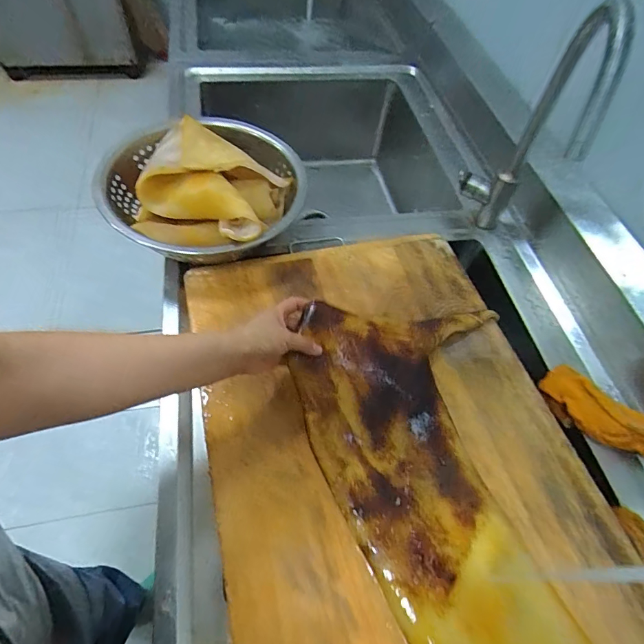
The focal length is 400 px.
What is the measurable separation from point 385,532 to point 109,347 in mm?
343

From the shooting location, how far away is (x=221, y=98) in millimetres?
1059

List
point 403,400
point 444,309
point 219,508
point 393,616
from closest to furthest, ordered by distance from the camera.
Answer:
point 393,616 < point 219,508 < point 403,400 < point 444,309

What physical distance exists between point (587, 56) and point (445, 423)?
50.5 cm

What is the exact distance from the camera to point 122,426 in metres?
1.219

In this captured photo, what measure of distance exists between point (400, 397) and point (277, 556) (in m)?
0.229

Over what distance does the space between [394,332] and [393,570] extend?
0.281 metres

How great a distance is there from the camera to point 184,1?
53.51 inches

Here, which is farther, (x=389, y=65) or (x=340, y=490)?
(x=389, y=65)

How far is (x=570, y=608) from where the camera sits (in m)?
0.396

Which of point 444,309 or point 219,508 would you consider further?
point 444,309

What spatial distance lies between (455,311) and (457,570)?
35.0 cm

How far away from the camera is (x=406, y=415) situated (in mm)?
496

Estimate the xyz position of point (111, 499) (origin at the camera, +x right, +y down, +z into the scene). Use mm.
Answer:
(-603, 511, 1116)

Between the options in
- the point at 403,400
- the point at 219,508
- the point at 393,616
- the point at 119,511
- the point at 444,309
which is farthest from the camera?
the point at 119,511

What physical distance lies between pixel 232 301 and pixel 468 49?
2.850 ft

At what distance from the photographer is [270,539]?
0.427 m

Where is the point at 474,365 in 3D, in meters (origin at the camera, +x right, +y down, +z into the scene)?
(0.215, 0.062, 0.566)

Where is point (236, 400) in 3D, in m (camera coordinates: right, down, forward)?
(-0.113, 0.104, 0.518)

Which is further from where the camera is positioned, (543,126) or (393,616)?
(543,126)

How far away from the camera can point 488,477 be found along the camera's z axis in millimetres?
481

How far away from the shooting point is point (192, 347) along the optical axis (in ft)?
1.304

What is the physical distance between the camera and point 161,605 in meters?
0.402
